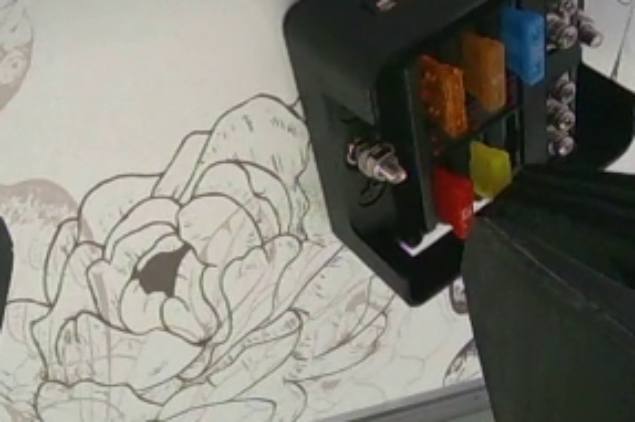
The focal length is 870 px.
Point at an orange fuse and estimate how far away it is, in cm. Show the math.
Location: (443, 82)
Edges: (440, 61), (444, 132)
Span in pixels = √((444 − 440)² + (132 − 61)²) = 71 px
True span ≈ 1.8 cm
Distance from the camera = focal length × true span ÷ span in pixels = 870 × 1.8 ÷ 71 = 22.1 cm
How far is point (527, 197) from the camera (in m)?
0.213
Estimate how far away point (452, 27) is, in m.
0.193
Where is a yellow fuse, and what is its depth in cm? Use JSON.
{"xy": [481, 49], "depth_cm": 20.3}
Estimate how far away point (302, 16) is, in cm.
19.9
